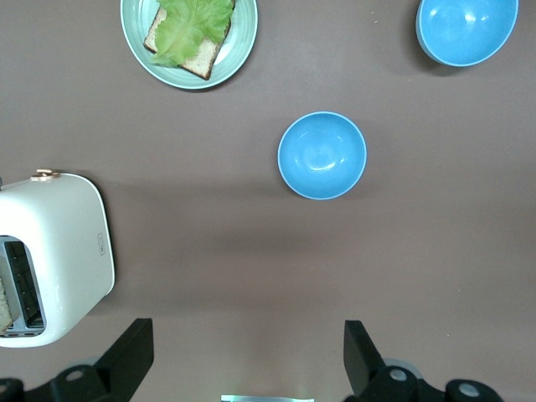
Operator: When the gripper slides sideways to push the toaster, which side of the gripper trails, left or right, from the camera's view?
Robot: Right.
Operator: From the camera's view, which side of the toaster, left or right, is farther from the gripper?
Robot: Left.
